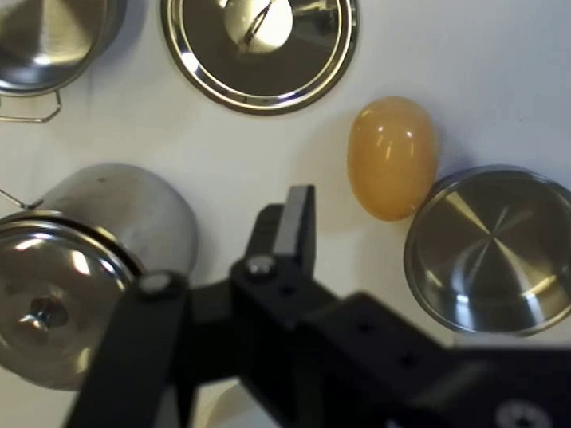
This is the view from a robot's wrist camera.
The estimated width of the tan egg at x=391, y=158 is 4.4 cm.
Looking through the camera, the tan egg at x=391, y=158 is about 27.0 cm away.
In camera coordinates, the single-handled silver pan at x=502, y=253 has a depth of 30.0 cm.
